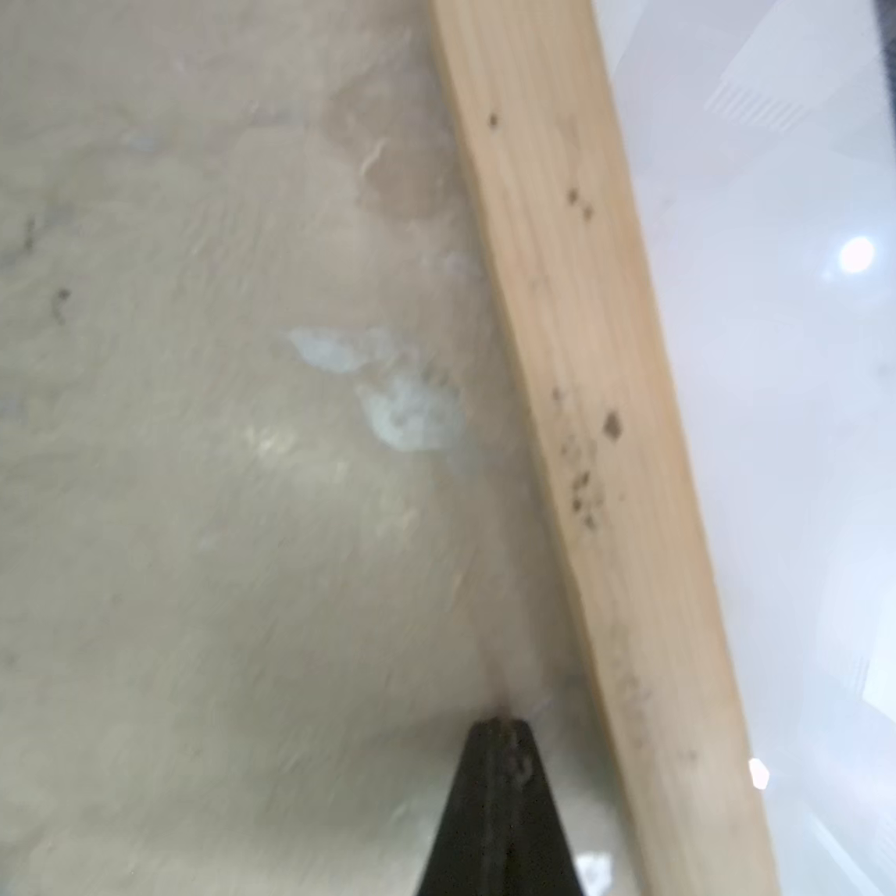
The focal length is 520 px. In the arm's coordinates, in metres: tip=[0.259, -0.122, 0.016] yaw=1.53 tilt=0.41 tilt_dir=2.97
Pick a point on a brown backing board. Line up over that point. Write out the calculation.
Brown backing board: at (520, 50)
Spot straight below the gripper: (496, 739)
Offset right in the picture: about 0.005 m
Offset up in the picture: about 0.109 m
Picture right, in the arm's axes = (cos(yaw), sin(yaw)) = (cos(1.53), sin(1.53)) = (0.041, 0.999)
Picture up, in the arm's axes = (-sin(yaw), cos(yaw)) = (-0.999, 0.041)
Move = offset right * picture right + offset up * picture up = 0.005 * (0.041, 0.999) + 0.109 * (-0.999, 0.041) = (-0.109, 0.009) m
New position = tip + move = (0.259, -0.122) + (-0.109, 0.009) = (0.150, -0.113) m
Distance to move = sqrt((-0.109)^2 + 0.009^2) = 0.109 m
Lined up before the move (within 0.02 m)? 0.109 >= 0.02, so no
